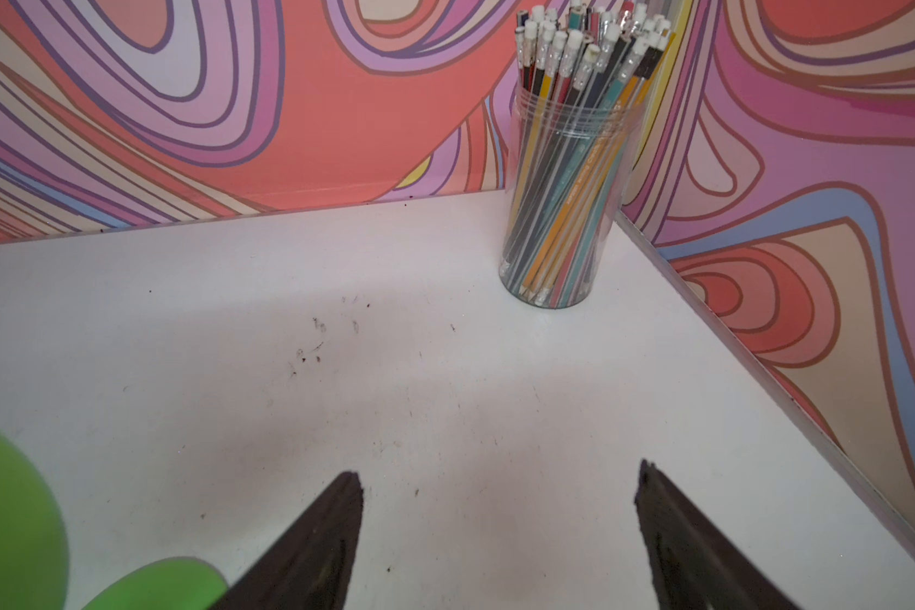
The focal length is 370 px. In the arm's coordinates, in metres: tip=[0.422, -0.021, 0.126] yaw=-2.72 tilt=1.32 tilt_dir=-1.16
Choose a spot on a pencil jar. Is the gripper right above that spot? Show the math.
Pencil jar: pixel (574, 144)
Where the gripper would land: (477, 597)
Gap right in the image ≈ 0.050 m
Gap up in the image ≈ 0.178 m
Image right, in the arm's axes = (cos(yaw), sin(yaw)) = (cos(-2.72), sin(-2.72)) = (-0.912, -0.409)
Image up, in the arm's axes = (-sin(yaw), cos(yaw)) = (0.409, -0.912)
Move = gap right × image right + gap up × image up = 0.050 × (-0.912, -0.409) + 0.178 × (0.409, -0.912) = (0.027, -0.183) m
Goal = tip + move = (0.422, -0.021) + (0.027, -0.183) = (0.449, -0.204) m
Length of the move = √(0.027² + (-0.183)²) = 0.185 m
Lined up (within 0.02 m)? 0.185 ≥ 0.02, so no
